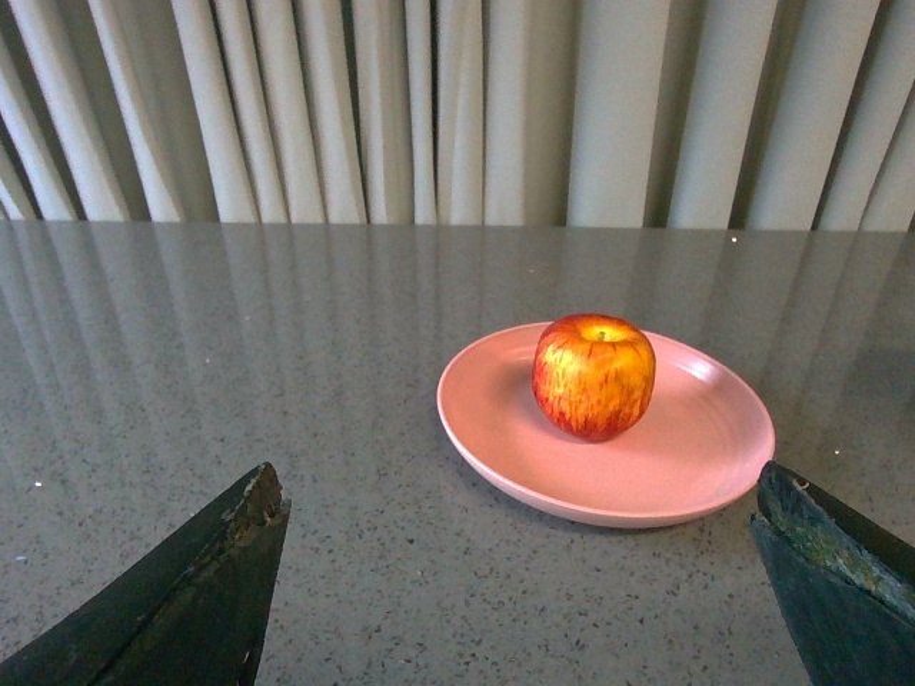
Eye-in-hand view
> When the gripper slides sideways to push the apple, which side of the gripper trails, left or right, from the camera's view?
Left
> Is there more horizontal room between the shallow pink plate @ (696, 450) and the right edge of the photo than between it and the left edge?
No
